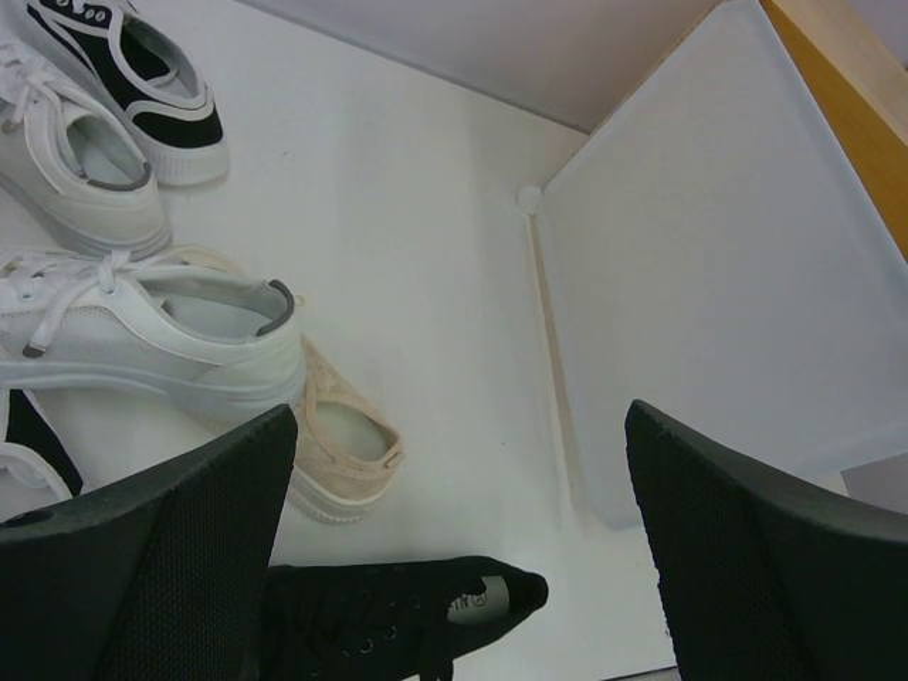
Suppose the camera were aimed squarely at the white sneaker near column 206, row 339. Which way, right or left, should it pan to center the black shoe near column 376, row 623?

right

Which side of the black shoe near column 376, row 623 is the white sneaker on, left or right?

left

If the arms must not cross, with one working from the image's left and the other from its right, which object goes to the right arm, the beige shoe near column 348, row 450 or the black-trimmed white shoe near column 108, row 48?

the beige shoe

To keep the beige shoe near column 348, row 450 from colliding with the black-trimmed white shoe near column 108, row 48, which sideways direction in the image should it not be moved, right or left?

left

